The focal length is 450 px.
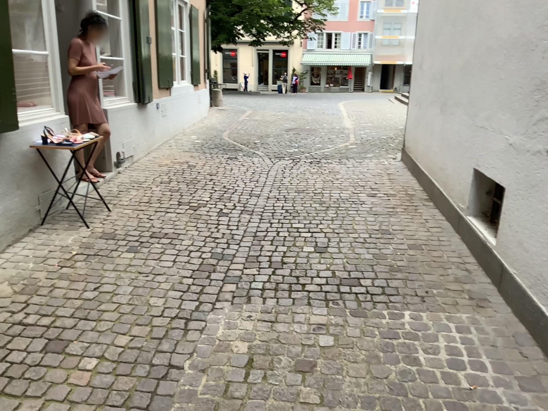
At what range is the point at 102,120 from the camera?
15.6 ft

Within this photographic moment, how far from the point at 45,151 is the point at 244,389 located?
2.61 metres

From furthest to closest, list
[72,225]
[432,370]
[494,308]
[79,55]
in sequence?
[79,55], [72,225], [494,308], [432,370]

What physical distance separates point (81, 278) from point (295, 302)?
137cm

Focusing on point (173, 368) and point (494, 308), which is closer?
point (173, 368)

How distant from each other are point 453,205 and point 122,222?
277cm

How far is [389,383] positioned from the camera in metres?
2.01

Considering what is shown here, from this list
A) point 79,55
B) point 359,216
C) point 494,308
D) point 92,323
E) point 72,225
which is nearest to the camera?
point 92,323

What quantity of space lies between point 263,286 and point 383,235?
126 cm

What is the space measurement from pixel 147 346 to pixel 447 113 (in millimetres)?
3264

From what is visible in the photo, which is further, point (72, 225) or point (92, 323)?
point (72, 225)

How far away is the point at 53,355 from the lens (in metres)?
2.17

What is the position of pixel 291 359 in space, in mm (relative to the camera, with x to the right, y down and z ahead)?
(103, 735, 2170)

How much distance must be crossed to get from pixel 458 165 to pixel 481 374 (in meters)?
2.13

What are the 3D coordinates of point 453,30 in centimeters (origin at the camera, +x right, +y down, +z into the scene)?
(162, -154, 399)

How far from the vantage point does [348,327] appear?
2418mm

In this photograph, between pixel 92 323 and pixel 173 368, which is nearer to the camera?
pixel 173 368

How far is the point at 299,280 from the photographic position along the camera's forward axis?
2936mm

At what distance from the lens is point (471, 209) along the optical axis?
3.38 meters

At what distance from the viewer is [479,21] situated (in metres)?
3.29

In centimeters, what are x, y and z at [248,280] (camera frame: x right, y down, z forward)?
(-14, 48, 294)

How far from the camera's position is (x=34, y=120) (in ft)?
12.0

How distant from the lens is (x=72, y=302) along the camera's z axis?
2.62m
